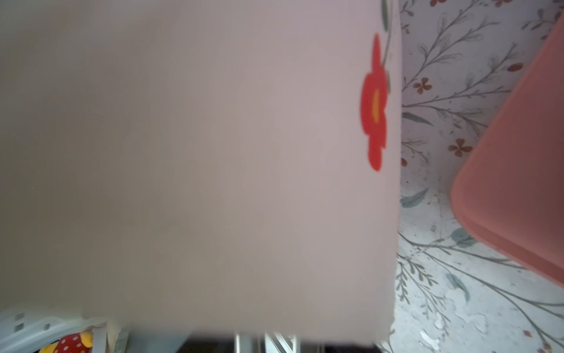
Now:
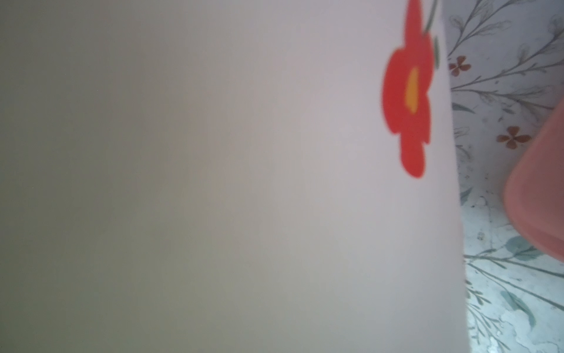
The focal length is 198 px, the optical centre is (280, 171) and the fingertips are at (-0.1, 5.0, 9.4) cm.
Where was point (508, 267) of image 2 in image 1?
[452, 253]
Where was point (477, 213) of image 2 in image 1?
[431, 209]
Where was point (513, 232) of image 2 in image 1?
[457, 225]
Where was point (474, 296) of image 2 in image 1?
[426, 278]
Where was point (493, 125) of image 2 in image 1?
[446, 137]
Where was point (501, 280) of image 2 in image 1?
[446, 264]
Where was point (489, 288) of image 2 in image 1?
[437, 271]
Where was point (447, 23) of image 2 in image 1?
[411, 52]
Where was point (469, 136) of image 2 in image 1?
[428, 144]
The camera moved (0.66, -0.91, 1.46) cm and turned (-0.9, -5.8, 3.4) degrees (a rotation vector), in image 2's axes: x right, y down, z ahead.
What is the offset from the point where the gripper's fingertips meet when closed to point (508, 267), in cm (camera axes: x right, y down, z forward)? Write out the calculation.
In image 1: (452, 253)
Lens distortion: small
Without the rotation = (452, 253) rotated by (0.9, 5.8, -3.4) degrees = (495, 246)
Shift in y = 246 - 267 = -21 px
Pixels from centre = 246 - 171 = 75 px
Depth = (focal length × move down - pixels from centre × move ahead) / shift = (198 × (-0.91) - 75 × 1.46) / (-21) = (-180.18 - 109.5) / (-21) = -289.68 / (-21) = 13.8 cm
Right of the camera ≈ 16.0 cm
Down from the camera ≈ 6.3 cm
Offset = (right, down, depth) - fingertips = (16.0, 6.3, 13.8) - (-0.1, 5.0, 9.4) = (16.1, 1.3, 4.4) cm
Would the fingertips close on that exact spot? no
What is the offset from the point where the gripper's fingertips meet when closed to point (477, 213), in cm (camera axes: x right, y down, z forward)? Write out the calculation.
In image 1: (431, 209)
Lens distortion: small, but non-square pixels can throw off triangulation
Estimated depth ≈ 14.5 cm
Right of the camera ≈ 14.5 cm
Down from the camera ≈ 2.9 cm
Offset = (right, down, depth) - fingertips = (14.5, 2.9, 14.5) - (-0.1, 5.0, 9.4) = (14.6, -2.1, 5.1) cm
Would the fingertips close on that exact spot? no
